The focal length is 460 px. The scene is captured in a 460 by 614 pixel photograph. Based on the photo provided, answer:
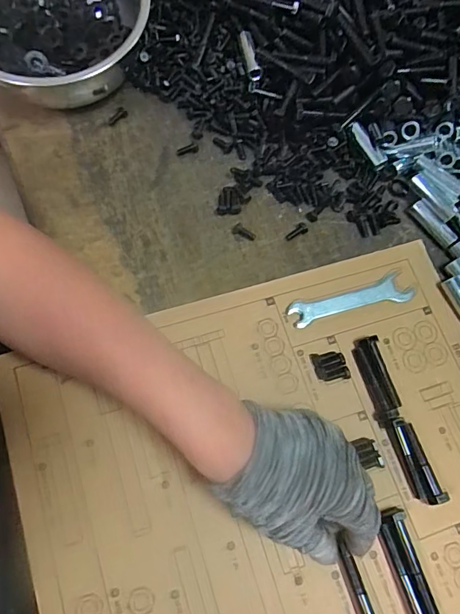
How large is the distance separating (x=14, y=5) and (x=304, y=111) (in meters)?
0.265

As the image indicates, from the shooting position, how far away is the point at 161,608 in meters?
0.307

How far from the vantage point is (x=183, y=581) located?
31.4 cm

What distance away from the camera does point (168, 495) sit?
1.089ft

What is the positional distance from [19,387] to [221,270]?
0.599 ft

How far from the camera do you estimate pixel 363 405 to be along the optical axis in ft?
1.182

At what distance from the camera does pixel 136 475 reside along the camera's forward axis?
0.334 meters

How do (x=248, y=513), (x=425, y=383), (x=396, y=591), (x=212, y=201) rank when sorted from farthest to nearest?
(x=212, y=201)
(x=425, y=383)
(x=396, y=591)
(x=248, y=513)

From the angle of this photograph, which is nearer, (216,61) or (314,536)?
(314,536)

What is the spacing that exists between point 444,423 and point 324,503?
144 millimetres

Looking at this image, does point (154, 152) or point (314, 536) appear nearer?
point (314, 536)

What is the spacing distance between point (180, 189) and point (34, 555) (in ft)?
0.992

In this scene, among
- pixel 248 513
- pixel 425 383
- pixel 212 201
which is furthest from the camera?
pixel 212 201

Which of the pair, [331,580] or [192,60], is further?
[192,60]

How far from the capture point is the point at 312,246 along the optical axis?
1.315 ft

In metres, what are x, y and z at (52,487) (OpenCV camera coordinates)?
(-0.125, 0.127, 0.324)

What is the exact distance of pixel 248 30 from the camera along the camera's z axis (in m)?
0.404

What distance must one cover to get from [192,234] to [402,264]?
182 mm

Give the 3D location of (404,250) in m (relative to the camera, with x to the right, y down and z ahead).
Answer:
(0.151, -0.049, 0.399)

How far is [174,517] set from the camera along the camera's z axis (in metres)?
0.327

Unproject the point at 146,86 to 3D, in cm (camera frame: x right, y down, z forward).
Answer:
(-7.7, -20.1, 42.1)

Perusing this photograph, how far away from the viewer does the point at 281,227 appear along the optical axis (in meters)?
0.406

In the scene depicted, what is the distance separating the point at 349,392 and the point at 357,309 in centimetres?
7.0
